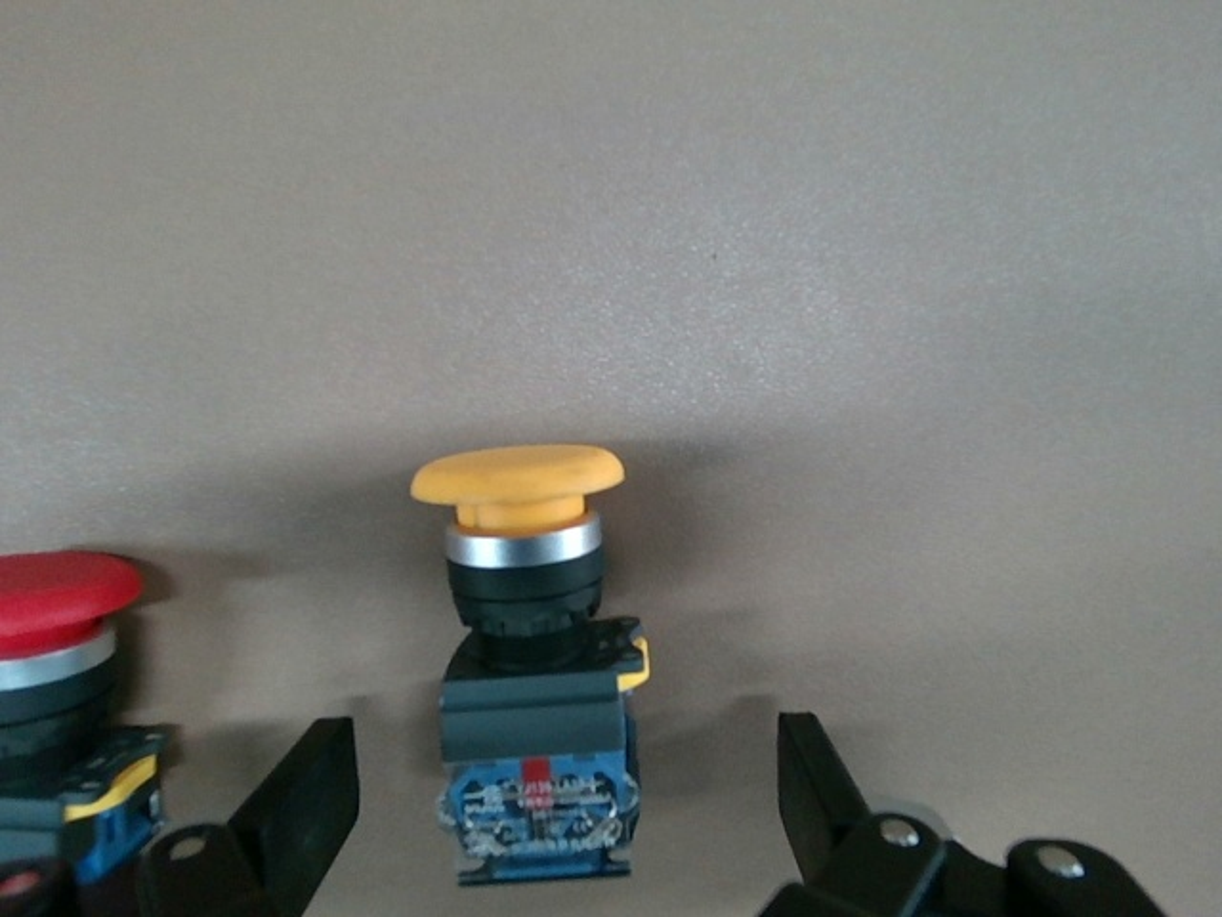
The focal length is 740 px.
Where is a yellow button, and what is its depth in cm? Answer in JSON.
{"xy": [516, 488], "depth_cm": 13.5}
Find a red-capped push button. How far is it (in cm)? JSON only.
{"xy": [58, 593], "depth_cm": 13.7}
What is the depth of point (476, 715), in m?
0.14
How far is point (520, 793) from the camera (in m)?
0.14
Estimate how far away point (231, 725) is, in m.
0.16
